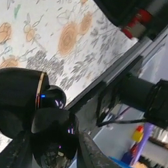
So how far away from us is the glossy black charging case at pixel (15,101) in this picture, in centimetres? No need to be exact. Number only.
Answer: 13
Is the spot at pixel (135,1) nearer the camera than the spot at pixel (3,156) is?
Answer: no
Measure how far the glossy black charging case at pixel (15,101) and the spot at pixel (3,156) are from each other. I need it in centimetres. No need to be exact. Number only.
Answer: 3
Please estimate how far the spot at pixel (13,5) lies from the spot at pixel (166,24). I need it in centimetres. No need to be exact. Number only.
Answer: 14
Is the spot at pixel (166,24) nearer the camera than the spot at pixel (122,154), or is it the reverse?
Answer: spot at pixel (166,24)
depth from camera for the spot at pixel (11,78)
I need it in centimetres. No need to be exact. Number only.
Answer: 13
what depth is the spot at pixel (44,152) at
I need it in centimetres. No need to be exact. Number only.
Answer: 13
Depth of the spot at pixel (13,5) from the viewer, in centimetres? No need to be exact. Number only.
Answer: 25
